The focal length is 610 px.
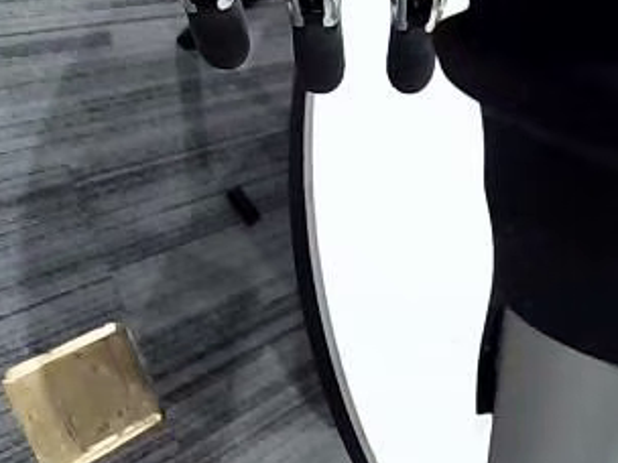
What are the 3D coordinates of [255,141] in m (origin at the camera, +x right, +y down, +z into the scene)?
(-0.064, -0.112, 0.775)

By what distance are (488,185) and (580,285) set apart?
20 mm

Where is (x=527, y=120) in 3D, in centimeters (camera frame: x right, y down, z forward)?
(2.2, -1.1, 6.0)

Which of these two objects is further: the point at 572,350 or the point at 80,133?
the point at 80,133

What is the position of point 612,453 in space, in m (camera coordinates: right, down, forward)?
(0.035, 0.026, 0.069)

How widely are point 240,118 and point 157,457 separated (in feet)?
1.245

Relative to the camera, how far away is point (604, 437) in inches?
2.71

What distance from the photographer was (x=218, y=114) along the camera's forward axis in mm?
753

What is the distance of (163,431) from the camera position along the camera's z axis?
717 millimetres

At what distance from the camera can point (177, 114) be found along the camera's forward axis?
0.733 metres

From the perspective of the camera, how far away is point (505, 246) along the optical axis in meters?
0.074

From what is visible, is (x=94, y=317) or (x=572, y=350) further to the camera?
(x=94, y=317)

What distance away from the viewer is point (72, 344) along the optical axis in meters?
0.678

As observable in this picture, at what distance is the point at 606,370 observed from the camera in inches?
2.56

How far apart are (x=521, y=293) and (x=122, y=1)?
72.2cm

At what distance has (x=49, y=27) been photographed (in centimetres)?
67.5

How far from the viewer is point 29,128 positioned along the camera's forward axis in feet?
2.183

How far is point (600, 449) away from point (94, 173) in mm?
676

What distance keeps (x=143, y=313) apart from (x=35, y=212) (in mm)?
146

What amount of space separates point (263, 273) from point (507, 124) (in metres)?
0.717
